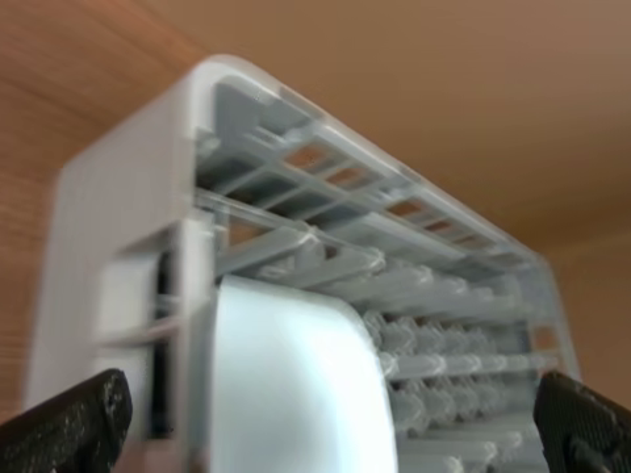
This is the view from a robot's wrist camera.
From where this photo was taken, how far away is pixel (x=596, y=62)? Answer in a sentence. Pixel (x=596, y=62) appears at a camera distance of 0.322 meters.
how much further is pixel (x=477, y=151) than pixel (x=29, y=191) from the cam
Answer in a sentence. The range offset of pixel (x=477, y=151) beyond pixel (x=29, y=191) is 0.239 meters.
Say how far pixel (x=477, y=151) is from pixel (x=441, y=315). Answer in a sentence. Measured point to point, pixel (x=477, y=151) and pixel (x=441, y=315) are 0.172 meters apart.
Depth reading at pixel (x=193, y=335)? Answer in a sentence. The depth of pixel (x=193, y=335) is 0.121 meters.
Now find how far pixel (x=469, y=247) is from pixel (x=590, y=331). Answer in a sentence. Between pixel (x=590, y=331) and pixel (x=469, y=247), the distance is 0.389 meters.
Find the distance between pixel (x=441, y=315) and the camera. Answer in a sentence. Pixel (x=441, y=315) appears at a camera distance of 0.418 meters.
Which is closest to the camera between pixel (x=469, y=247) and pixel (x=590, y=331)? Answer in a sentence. Of pixel (x=469, y=247) and pixel (x=590, y=331), nearest the camera position is pixel (x=469, y=247).
